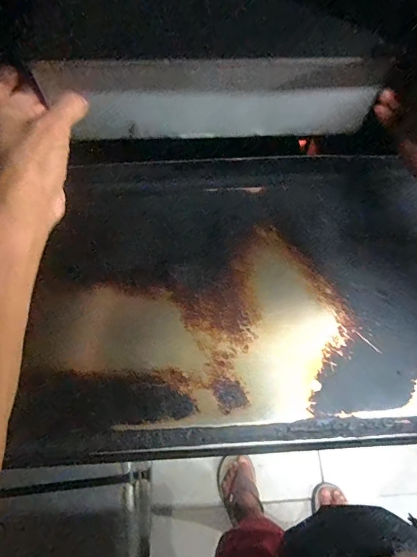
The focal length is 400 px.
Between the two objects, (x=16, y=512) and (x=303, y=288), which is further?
(x=16, y=512)

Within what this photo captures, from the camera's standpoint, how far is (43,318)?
382 millimetres

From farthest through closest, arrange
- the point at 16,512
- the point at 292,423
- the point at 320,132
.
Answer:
the point at 16,512 > the point at 320,132 > the point at 292,423

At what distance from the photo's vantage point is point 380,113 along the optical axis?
429 mm

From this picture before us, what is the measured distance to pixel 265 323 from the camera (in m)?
0.390

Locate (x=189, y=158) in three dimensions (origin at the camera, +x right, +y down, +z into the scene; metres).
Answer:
(-0.024, -0.147, 0.485)

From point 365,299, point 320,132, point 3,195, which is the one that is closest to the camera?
point 3,195

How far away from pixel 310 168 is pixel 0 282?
35.9 centimetres

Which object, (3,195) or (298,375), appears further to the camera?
(298,375)

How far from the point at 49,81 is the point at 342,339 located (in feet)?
1.234

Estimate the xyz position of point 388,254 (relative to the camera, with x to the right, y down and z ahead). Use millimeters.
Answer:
(197, -27, 432)

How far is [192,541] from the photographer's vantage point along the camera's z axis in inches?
45.12

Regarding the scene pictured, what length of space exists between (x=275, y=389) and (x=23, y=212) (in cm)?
26.0

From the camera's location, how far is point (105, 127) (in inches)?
16.80

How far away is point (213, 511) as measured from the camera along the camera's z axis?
117.1 cm

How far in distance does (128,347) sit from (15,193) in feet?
0.580

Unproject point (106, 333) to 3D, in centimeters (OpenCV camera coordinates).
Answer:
(-10.3, 5.6, 40.1)

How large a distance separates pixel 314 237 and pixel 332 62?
174 mm

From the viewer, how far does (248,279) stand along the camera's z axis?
0.410 m

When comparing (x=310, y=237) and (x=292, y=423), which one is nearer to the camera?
(x=292, y=423)

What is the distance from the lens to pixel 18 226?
0.960ft

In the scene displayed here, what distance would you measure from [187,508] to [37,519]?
0.660m

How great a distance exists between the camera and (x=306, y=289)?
1.334 feet
